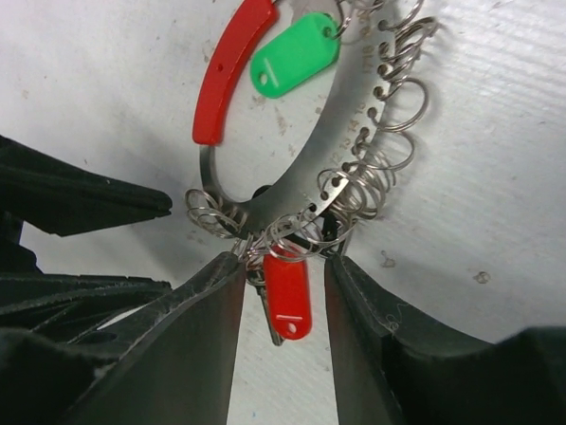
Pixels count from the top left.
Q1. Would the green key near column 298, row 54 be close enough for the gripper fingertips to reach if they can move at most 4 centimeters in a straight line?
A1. no

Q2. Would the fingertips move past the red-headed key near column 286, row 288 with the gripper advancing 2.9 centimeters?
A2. yes

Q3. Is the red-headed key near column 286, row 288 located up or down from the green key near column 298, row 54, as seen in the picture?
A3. down

